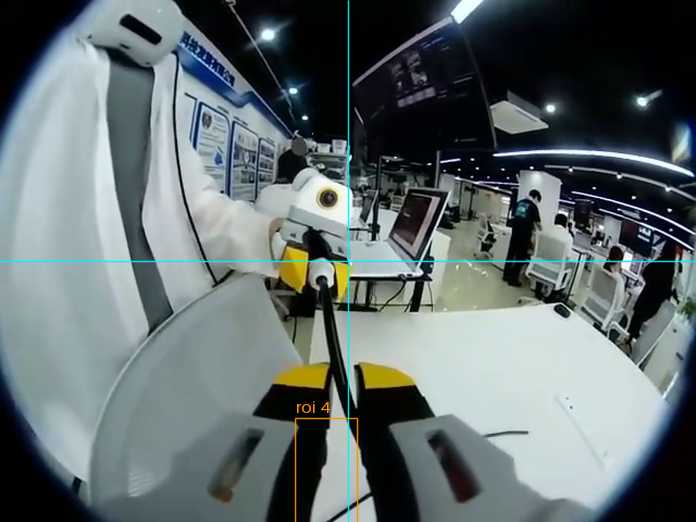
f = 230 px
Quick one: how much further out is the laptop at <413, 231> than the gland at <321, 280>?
Around 20.2 in.
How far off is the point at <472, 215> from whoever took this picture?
Around 189.6 in.
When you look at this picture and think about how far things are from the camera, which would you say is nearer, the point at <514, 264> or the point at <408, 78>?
The point at <408, 78>.
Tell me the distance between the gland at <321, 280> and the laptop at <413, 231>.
Around 22.5 in.
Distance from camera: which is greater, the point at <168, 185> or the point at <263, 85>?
The point at <263, 85>.
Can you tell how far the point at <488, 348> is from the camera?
Around 20.1 in.
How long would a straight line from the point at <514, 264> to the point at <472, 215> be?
Around 93.0 in.
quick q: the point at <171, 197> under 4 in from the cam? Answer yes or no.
No.
